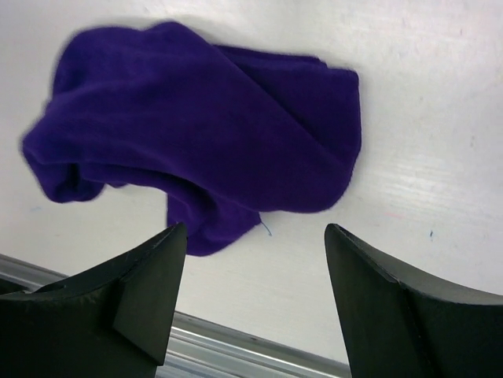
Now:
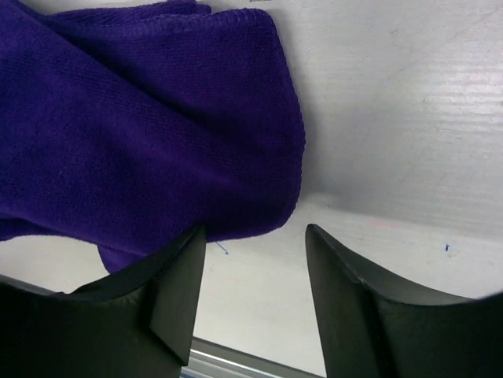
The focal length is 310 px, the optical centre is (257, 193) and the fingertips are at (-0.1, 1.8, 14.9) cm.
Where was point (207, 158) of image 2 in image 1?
[306, 149]
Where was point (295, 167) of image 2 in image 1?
[351, 166]
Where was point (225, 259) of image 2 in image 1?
[267, 240]
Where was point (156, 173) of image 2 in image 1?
[270, 153]
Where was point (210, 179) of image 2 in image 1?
[303, 163]
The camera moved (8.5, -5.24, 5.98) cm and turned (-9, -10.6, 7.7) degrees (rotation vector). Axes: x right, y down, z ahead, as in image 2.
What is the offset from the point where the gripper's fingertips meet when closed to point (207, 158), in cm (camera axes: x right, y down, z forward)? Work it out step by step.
Match in image 1: (306, 149)
Lens distortion: small
Corrected for the turn = (306, 149) rotated by (9, 10.6, -7.7) degrees = (360, 83)
Parallax in x = 360 - 207 = 153 px
Pixels from centre = 360 - 257 = 103 px
Depth = (focal length * move right - pixels from centre * move ahead) / parallax = (310 * 8.5 - 103 * 5.98) / 153 = (2635 - 615.94) / 153 = 2019.06 / 153 = 13.2 cm
Right of the camera = (x - centre x) * depth / focal length = (207 - 257) * 13.2 / 310 = -2.1 cm
Down from the camera = (y - centre y) * depth / focal length = (158 - 193) * 13.2 / 310 = -1.5 cm
From the fingertips = (right, down, depth) - fingertips = (-2.1, -1.5, 13.2) - (-0.1, 1.8, 14.9) = (-2.0, -3.3, -1.7) cm
Would closing now pinch that exact spot? no
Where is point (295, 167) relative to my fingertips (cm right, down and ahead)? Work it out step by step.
Match in image 1: (351, 166)
Lens distortion: small
Corrected for the turn = (351, 166) rotated by (9, 10.6, -7.7) degrees = (414, 94)
Parallax in x = 414 - 295 = 119 px
Pixels from centre = 414 - 257 = 157 px
Depth = (focal length * move right - pixels from centre * move ahead) / parallax = (310 * 8.5 - 157 * 5.98) / 119 = (2635 - 938.86) / 119 = 1696.14 / 119 = 14.3 cm
Right of the camera = (x - centre x) * depth / focal length = (295 - 257) * 14.3 / 310 = 1.8 cm
Down from the camera = (y - centre y) * depth / focal length = (167 - 193) * 14.3 / 310 = -1.2 cm
From the fingertips = (right, down, depth) - fingertips = (1.8, -1.2, 14.3) - (-0.1, 1.8, 14.9) = (1.9, -3.0, -0.6) cm
Would closing now pinch that exact spot? no
